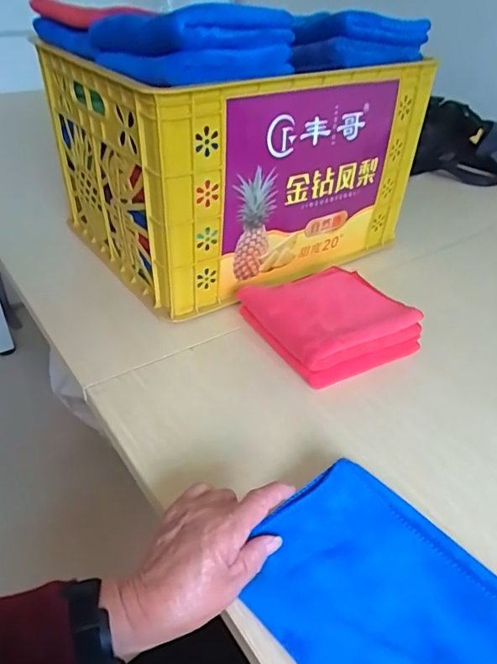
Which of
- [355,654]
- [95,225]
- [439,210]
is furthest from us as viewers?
[439,210]

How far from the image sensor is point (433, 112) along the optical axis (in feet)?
4.804

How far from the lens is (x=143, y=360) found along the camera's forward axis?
0.622 m

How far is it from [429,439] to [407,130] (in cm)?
51.8

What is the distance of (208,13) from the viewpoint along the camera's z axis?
549 mm

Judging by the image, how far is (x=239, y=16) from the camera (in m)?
0.561

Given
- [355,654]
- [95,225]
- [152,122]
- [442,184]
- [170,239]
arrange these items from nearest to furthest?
[355,654] → [152,122] → [170,239] → [95,225] → [442,184]

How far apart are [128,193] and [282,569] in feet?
1.678

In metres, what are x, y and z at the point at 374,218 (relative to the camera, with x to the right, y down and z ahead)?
(0.214, -0.193, 0.863)

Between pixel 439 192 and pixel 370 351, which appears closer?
pixel 370 351

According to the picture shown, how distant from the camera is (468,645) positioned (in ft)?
1.162

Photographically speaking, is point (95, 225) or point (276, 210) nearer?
point (276, 210)

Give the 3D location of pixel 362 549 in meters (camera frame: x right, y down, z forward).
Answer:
(0.092, 0.175, 0.409)

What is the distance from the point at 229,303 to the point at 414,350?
263 millimetres

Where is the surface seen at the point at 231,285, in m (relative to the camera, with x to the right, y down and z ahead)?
(-0.025, -0.067, 0.723)

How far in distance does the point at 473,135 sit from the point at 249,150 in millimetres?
1044

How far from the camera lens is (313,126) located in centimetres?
66.8

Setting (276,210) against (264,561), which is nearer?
(264,561)

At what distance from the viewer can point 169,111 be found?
55.1cm

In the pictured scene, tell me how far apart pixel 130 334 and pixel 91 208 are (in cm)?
30.5

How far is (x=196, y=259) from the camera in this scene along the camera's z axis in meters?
0.666

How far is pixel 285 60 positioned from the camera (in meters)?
0.618

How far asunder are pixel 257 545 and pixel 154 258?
1.279 ft
